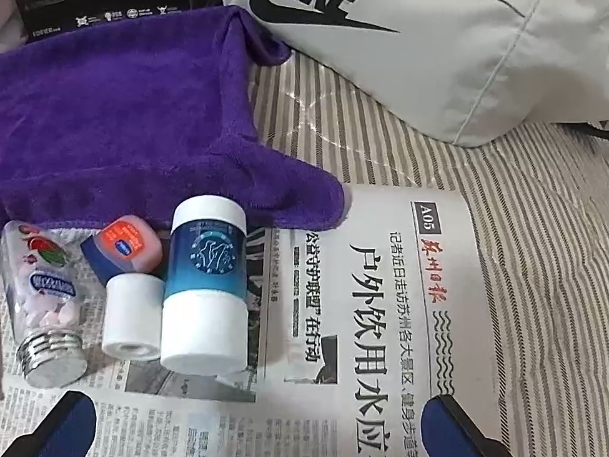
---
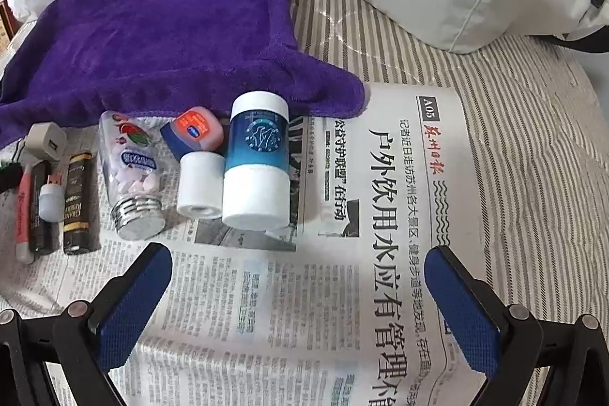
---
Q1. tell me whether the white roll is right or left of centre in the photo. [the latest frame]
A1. left

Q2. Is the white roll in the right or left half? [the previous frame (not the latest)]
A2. left

